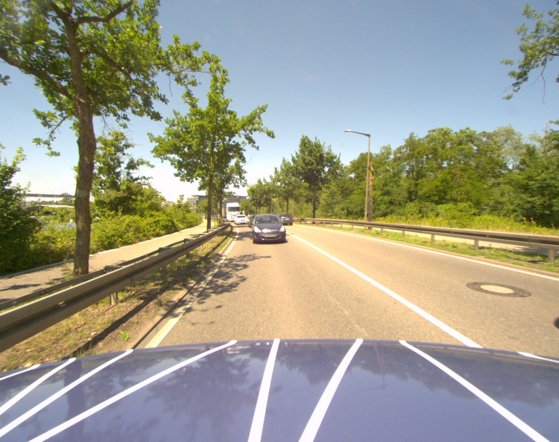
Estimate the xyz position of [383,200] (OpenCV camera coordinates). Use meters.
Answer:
(14.71, -2.86, 34.96)

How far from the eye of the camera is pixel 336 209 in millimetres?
40697

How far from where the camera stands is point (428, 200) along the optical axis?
91.4 ft

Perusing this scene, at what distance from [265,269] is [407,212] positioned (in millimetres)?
23157

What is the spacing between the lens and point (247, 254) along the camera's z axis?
992 centimetres

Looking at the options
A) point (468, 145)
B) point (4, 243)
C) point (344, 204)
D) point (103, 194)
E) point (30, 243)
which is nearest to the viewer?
point (4, 243)

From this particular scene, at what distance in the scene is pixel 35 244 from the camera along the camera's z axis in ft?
24.9

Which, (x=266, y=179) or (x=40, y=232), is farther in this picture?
(x=266, y=179)

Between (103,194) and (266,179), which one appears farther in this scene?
(266,179)

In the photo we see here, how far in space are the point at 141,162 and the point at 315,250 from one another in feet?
42.0

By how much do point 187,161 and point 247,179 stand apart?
1227 cm

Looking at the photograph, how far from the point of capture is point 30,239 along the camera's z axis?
20.3ft

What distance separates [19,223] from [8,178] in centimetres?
110

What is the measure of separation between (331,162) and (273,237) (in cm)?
1590

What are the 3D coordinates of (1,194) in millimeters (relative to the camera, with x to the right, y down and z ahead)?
(-6573, -615, 5702)

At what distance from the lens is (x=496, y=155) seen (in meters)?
26.6

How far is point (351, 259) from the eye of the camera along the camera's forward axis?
8.40 meters

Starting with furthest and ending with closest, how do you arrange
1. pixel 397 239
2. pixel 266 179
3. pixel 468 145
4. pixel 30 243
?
pixel 266 179 → pixel 468 145 → pixel 397 239 → pixel 30 243

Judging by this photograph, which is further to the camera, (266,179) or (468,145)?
(266,179)

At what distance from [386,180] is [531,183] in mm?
17205

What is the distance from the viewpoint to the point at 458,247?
9.96m

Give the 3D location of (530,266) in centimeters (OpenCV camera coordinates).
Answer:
(660, 119, 654)

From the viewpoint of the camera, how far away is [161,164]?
13.7 meters
